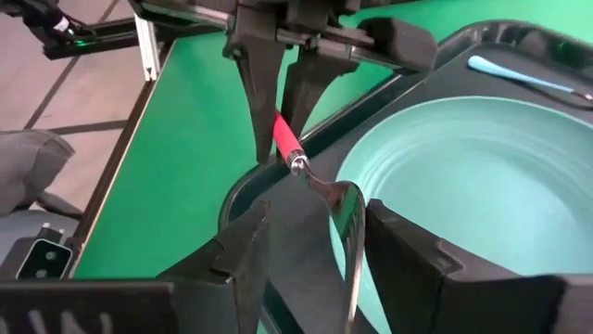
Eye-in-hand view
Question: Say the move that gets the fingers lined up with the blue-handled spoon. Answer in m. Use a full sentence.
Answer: To line the gripper up with the blue-handled spoon, it should move 0.233 metres to the right and 0.041 metres up.

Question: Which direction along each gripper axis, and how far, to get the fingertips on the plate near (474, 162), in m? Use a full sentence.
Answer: The hand-frame displacement from the fingertips to the plate near (474, 162) is 0.178 metres to the right, 0.053 metres down and 0.200 metres forward.

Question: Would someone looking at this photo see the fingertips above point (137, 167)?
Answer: No.

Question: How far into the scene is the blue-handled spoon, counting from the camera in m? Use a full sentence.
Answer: In this image, the depth of the blue-handled spoon is roughly 0.398 metres.

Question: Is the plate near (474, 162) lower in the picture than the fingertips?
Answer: No.

